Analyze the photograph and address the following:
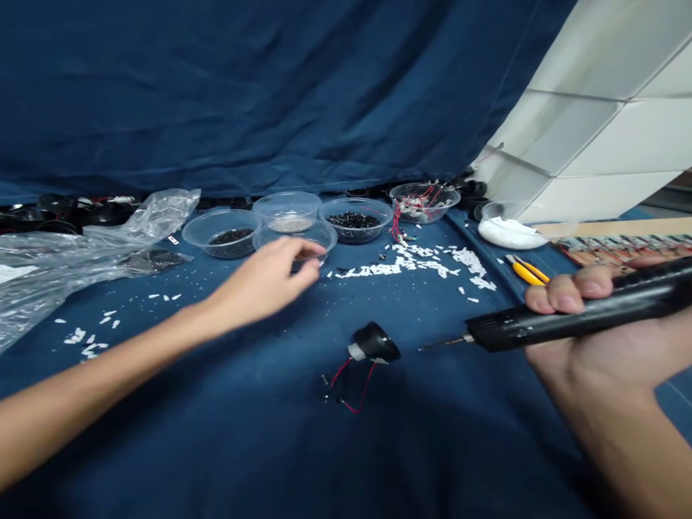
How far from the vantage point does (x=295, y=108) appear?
0.391m

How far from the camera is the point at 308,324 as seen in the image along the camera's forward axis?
0.314 meters

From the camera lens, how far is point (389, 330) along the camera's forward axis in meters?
0.315

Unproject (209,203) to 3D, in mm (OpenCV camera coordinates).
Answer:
(-351, -192, 547)

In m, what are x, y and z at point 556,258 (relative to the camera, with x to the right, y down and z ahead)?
(0.367, -0.003, 0.442)

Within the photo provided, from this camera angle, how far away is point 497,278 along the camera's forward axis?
0.393 metres

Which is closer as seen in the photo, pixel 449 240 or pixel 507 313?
pixel 507 313

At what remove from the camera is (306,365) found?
0.896 feet

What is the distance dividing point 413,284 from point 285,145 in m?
0.430

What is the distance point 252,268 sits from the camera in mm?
204

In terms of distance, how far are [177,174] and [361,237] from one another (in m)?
0.436

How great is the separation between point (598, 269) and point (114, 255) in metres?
0.588

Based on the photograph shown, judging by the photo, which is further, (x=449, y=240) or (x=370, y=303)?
(x=449, y=240)

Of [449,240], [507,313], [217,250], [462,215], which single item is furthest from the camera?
[462,215]

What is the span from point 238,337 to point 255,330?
2.5 centimetres

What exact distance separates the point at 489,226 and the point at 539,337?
33.6 centimetres

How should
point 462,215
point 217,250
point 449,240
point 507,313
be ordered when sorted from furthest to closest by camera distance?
point 462,215 → point 449,240 → point 217,250 → point 507,313

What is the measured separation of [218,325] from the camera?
0.176 metres

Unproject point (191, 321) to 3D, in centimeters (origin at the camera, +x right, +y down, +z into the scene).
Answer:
(-12.5, 6.7, 17.2)

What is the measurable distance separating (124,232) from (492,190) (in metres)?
0.784

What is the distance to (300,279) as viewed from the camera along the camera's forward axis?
0.213 m

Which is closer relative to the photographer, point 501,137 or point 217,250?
point 217,250

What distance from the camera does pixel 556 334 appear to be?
6.76 inches
